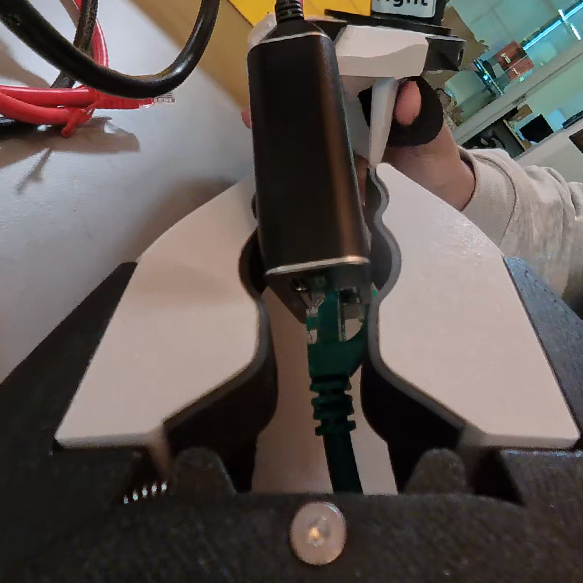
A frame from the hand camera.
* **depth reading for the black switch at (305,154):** 3.7 inches
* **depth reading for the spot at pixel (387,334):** 3.1 inches
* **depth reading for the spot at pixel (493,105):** 145.1 inches
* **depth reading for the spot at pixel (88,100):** 6.5 inches
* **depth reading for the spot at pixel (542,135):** 161.1 inches
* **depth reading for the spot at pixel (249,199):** 4.4 inches
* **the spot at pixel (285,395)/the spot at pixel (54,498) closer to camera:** the spot at pixel (54,498)
